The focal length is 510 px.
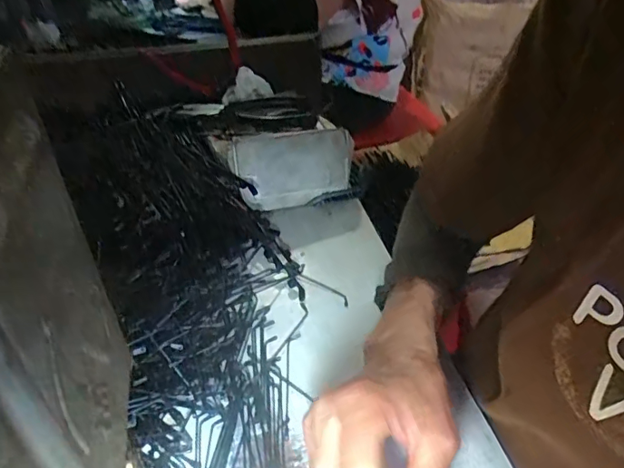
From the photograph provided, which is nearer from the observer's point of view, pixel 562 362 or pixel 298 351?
pixel 562 362

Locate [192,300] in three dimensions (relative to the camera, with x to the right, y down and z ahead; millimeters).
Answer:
(-94, 53, 401)

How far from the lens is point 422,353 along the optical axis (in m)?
0.296

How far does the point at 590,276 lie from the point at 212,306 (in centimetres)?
27.3

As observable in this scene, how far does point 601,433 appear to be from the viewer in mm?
228

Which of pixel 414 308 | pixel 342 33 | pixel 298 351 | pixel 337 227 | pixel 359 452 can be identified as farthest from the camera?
pixel 342 33

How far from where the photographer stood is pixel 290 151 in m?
0.491

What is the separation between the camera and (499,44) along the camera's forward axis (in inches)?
64.50

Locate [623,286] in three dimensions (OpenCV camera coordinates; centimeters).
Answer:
(12.9, 2.2, 21.0)

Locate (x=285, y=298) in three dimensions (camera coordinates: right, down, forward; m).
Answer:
(-0.022, 0.054, 0.422)

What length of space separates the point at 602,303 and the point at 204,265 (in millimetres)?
305

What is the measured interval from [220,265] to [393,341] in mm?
183

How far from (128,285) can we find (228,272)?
8.7cm

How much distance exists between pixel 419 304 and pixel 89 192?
0.263 metres

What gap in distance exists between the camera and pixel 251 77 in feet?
1.870

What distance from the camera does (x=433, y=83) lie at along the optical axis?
178.0cm

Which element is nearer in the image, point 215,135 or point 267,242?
point 267,242

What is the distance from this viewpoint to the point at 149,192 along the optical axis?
43.1 centimetres

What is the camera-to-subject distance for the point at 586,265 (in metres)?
0.224

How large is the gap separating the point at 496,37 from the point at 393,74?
28.82 inches

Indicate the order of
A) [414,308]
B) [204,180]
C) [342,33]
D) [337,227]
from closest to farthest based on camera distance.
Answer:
[414,308]
[204,180]
[337,227]
[342,33]

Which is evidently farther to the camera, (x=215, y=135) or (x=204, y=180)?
(x=215, y=135)

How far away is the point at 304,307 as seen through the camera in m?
0.414
